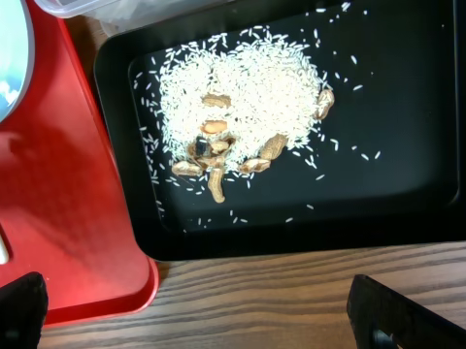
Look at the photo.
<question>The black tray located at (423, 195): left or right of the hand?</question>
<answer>right</answer>
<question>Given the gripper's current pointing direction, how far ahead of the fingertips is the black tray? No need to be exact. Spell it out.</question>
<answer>fifteen centimetres</answer>
